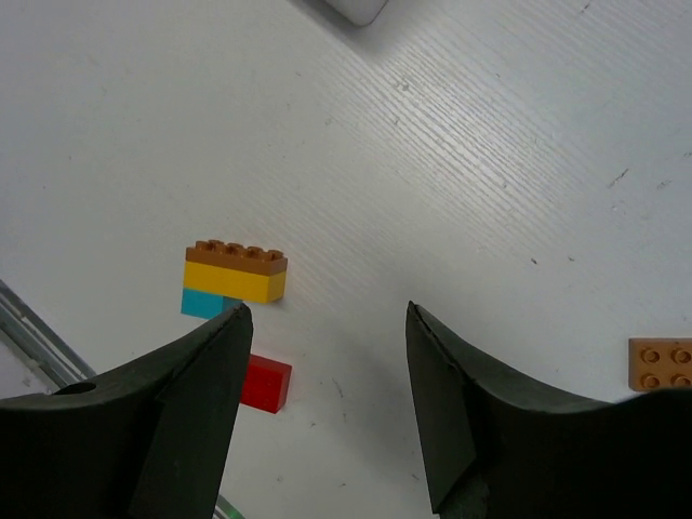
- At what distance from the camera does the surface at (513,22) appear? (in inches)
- 10.2 in
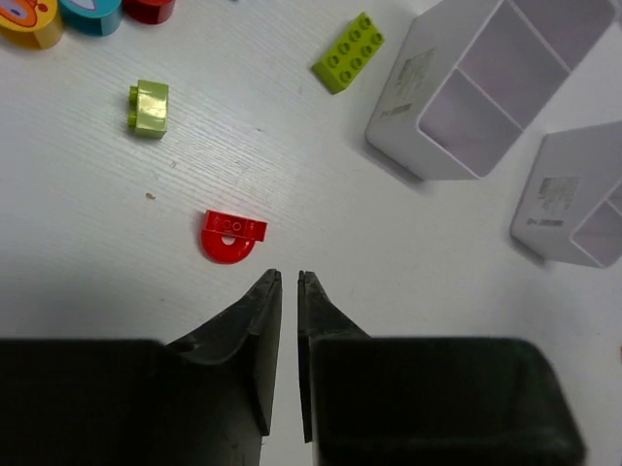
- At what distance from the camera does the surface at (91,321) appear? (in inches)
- 10.8 in
